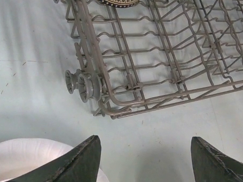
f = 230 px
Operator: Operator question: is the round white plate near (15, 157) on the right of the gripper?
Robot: No
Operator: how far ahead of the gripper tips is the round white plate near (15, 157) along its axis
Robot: 3.2 centimeters
